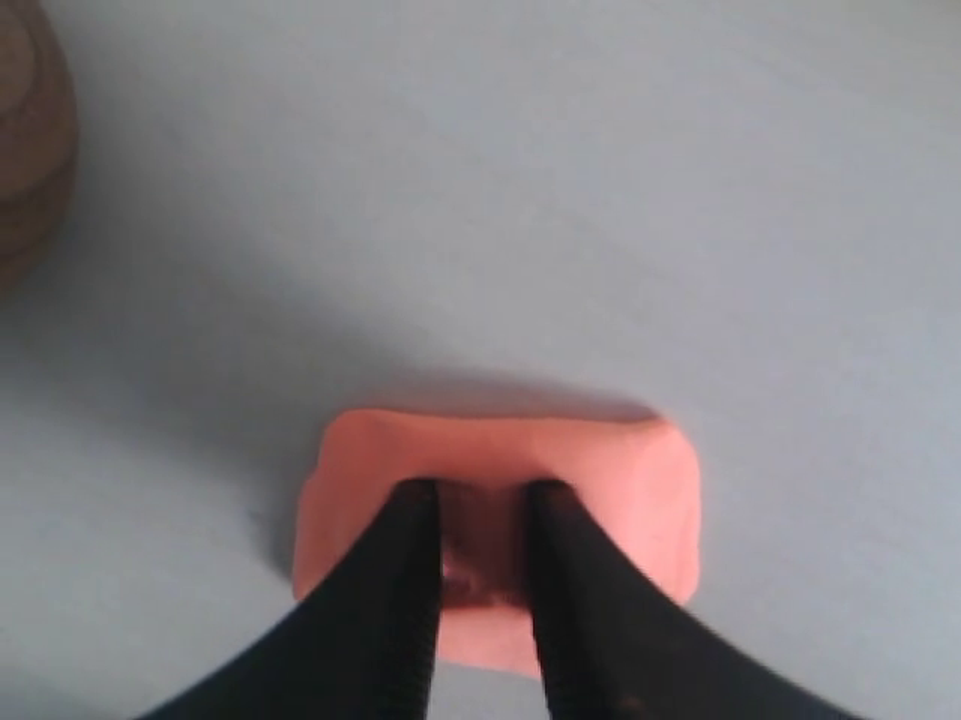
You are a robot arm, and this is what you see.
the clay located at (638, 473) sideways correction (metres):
0.023 to the right
